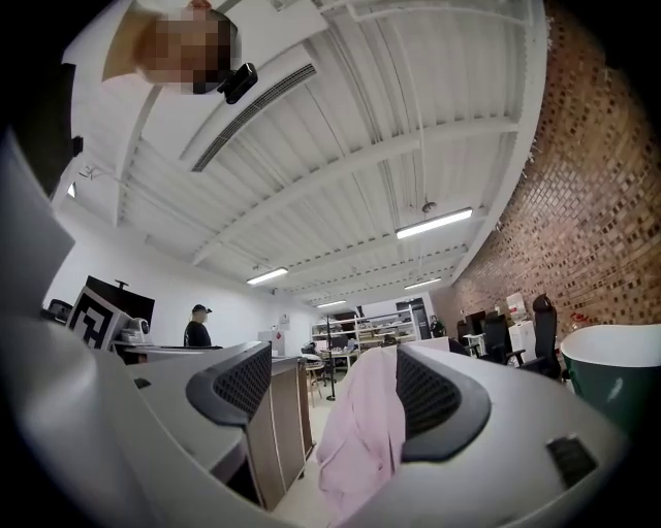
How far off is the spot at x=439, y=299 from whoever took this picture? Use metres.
4.726
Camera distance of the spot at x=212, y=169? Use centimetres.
136.3
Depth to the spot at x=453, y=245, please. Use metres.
3.414
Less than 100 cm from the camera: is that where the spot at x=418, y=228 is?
no
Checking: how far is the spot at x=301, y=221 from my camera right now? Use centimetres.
236.1
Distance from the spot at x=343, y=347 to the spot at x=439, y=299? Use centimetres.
369.8
